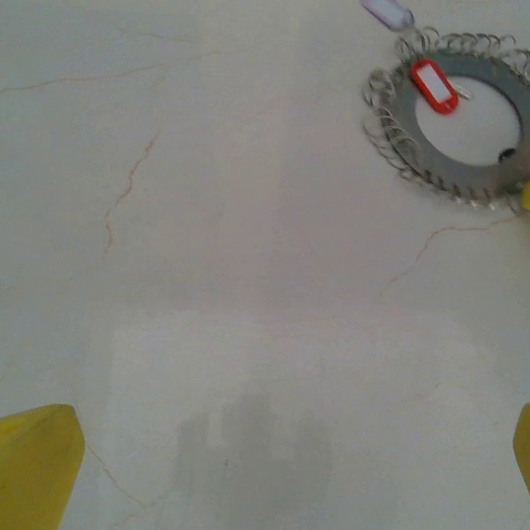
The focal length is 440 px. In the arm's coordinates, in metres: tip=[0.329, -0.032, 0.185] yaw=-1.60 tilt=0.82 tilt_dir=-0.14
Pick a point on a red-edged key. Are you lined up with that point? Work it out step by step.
Red-edged key: pixel (428, 77)
Where the gripper would land, going straight down: (265, 430)
Error right in the picture: about 0.125 m
Error up in the picture: about 0.260 m
Picture right, in the arm's axes = (cos(yaw), sin(yaw)) = (cos(-1.60), sin(-1.60)) = (-0.029, -1.000)
Picture up, in the arm's axes = (-sin(yaw), cos(yaw)) = (1.000, -0.029)
Move = error right * picture right + error up * picture up = 0.125 * (-0.029, -1.000) + 0.260 * (1.000, -0.029) = (0.256, -0.133) m
Target = tip + move = (0.329, -0.032) + (0.256, -0.133) = (0.585, -0.165) m
Distance to move = sqrt(0.256^2 + (-0.133)^2) = 0.288 m
Lined up (within 0.02 m)? 0.288 >= 0.02, so no
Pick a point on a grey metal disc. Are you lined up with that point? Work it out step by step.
Grey metal disc: pixel (480, 182)
Where the gripper would land, going straight down: (265, 430)
Error right in the picture: about 0.156 m
Error up in the picture: about 0.170 m
Picture right, in the arm's axes = (cos(yaw), sin(yaw)) = (cos(-1.60), sin(-1.60)) = (-0.029, -1.000)
Picture up, in the arm's axes = (-sin(yaw), cos(yaw)) = (1.000, -0.029)
Move = error right * picture right + error up * picture up = 0.156 * (-0.029, -1.000) + 0.170 * (1.000, -0.029) = (0.165, -0.161) m
Target = tip + move = (0.329, -0.032) + (0.165, -0.161) = (0.494, -0.193) m
Distance to move = sqrt(0.165^2 + (-0.161)^2) = 0.231 m
Lined up (within 0.02 m)? 0.231 >= 0.02, so no
